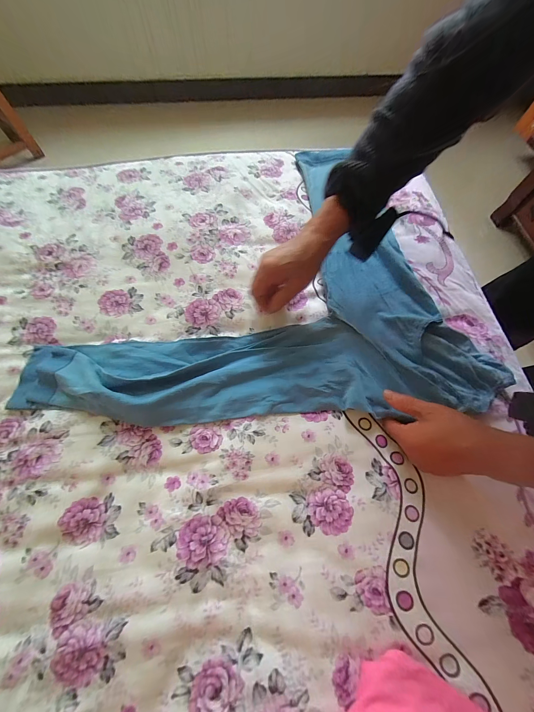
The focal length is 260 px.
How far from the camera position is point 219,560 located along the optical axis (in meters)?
0.280

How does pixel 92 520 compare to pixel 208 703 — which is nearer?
pixel 208 703

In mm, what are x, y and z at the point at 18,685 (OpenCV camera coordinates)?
(-227, 299, 241)

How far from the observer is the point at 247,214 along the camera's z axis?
0.456 meters

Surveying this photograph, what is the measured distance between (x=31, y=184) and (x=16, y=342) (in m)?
0.360

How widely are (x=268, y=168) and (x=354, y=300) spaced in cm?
34.7

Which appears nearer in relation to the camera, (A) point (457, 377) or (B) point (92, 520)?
(B) point (92, 520)

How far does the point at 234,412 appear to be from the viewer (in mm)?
331

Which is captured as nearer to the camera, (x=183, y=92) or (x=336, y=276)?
(x=336, y=276)

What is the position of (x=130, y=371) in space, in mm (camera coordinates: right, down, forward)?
(-189, 19, 351)

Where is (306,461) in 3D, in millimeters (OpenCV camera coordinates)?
(47, 126, 317)

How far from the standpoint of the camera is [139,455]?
32.0cm

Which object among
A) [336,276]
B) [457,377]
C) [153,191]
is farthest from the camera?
[153,191]

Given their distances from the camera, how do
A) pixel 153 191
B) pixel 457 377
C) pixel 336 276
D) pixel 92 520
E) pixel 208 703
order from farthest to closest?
1. pixel 153 191
2. pixel 336 276
3. pixel 457 377
4. pixel 92 520
5. pixel 208 703

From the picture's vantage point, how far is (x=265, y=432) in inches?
12.82

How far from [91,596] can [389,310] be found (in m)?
0.498

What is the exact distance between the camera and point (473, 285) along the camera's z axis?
43.7 centimetres

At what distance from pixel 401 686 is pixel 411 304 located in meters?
0.415

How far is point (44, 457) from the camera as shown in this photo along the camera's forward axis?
1.018 feet

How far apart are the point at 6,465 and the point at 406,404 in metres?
0.485

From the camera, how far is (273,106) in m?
1.759

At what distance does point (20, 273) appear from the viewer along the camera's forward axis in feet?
1.352

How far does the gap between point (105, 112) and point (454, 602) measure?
295.2 centimetres
